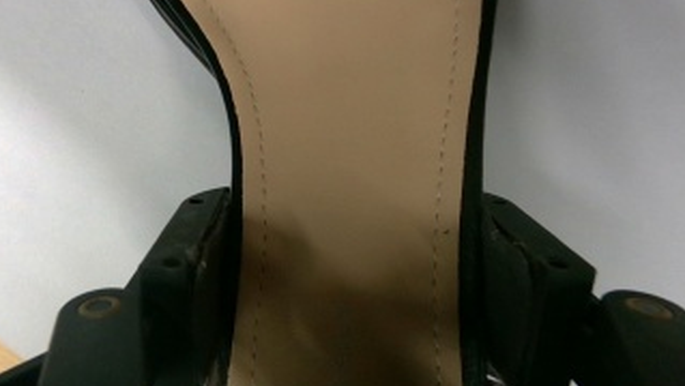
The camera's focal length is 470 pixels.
From where the picture was taken, point column 376, row 273 is about 76 mm away.
Of point column 338, row 149 and point column 22, row 159, the one with the larger depth is point column 22, row 159.
Seen from the camera, the tan insole seen at column 340, row 97 lies at a depth of 75 mm.
Point column 409, row 161 appears at a camera distance of 76 mm.
The vector from point column 22, row 159 to the tan insole seen at column 340, row 97 has a length of 112 mm.
Seen from the camera, point column 411, row 134 lies at a depth of 76 mm.
In camera coordinates, point column 312, row 112 has a depth of 75 mm.
The distance between the lens and point column 544, row 331 is 69 mm.
